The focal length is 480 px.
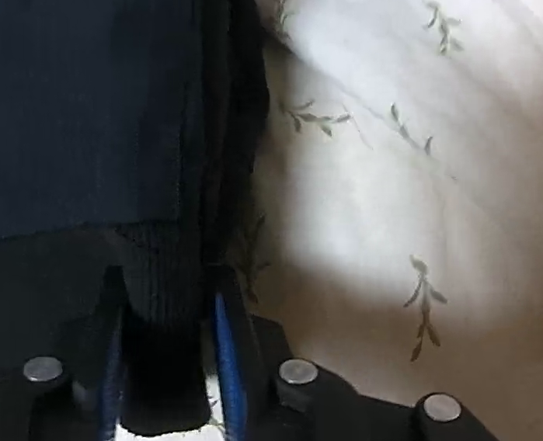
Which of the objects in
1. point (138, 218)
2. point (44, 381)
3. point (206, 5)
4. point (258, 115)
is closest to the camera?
point (44, 381)

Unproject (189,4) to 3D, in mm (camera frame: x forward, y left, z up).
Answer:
(128, 23, 63)

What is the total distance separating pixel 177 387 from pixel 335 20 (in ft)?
0.417

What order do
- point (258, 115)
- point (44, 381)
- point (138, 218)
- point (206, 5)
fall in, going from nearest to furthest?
point (44, 381) < point (138, 218) < point (206, 5) < point (258, 115)

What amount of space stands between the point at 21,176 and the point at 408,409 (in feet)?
0.430

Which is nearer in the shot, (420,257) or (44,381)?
(44,381)

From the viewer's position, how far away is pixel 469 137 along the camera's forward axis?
128 mm

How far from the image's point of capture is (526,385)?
105 mm

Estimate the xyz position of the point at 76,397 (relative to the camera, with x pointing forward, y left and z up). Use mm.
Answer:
(77, 33, -33)

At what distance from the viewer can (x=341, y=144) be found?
147 millimetres

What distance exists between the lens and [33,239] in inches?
5.45

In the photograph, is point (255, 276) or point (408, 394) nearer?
point (408, 394)

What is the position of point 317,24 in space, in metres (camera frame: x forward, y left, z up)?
(0.158, -0.018, 0.068)

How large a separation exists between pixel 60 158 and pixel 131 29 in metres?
0.044

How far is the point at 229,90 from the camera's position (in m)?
0.140

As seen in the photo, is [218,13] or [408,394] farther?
[218,13]

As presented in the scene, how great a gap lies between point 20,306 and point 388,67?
146mm

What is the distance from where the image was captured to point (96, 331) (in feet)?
0.304

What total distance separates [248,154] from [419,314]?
0.074 metres

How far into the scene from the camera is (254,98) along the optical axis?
0.156 metres

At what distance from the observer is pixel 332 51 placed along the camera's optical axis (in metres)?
0.152

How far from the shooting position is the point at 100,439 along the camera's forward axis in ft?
0.231

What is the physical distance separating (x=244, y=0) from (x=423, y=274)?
0.116 meters
